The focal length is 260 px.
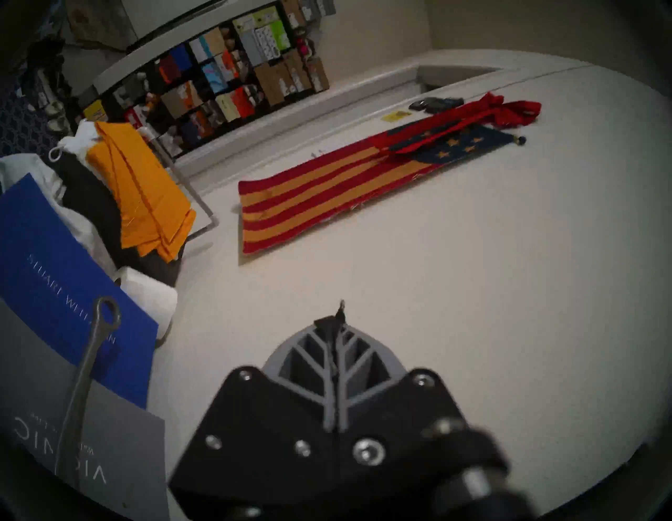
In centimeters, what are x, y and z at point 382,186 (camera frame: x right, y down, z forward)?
(11.7, -16.0, 58.8)

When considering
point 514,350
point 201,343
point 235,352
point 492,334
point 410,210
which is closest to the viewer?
point 514,350

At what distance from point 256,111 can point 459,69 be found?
57.42 inches

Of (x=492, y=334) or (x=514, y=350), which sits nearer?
(x=514, y=350)

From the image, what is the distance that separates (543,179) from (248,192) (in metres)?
0.737

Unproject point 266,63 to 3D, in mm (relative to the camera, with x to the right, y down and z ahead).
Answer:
(-482, -1393, 1700)

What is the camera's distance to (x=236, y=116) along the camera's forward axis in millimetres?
1850

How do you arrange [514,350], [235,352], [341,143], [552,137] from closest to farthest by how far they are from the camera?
[514,350] → [235,352] → [552,137] → [341,143]

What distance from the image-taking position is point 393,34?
2023 millimetres

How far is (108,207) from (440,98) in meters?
1.122

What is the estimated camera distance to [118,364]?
0.907ft

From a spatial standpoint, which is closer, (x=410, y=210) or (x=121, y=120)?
(x=410, y=210)

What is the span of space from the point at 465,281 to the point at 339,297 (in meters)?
0.188

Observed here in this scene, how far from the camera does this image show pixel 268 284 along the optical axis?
1.574 feet

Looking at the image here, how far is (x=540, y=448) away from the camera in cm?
18.5

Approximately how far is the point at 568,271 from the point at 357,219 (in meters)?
0.373

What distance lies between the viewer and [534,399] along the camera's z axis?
219 mm

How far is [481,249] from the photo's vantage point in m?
0.381

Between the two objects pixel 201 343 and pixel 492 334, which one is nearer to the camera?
pixel 492 334

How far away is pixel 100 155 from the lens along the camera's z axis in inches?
12.90

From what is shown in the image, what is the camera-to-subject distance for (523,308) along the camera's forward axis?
0.959ft

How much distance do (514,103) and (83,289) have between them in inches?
42.23

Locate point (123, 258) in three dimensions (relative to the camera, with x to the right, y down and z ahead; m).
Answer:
(-0.352, 0.006, 0.388)
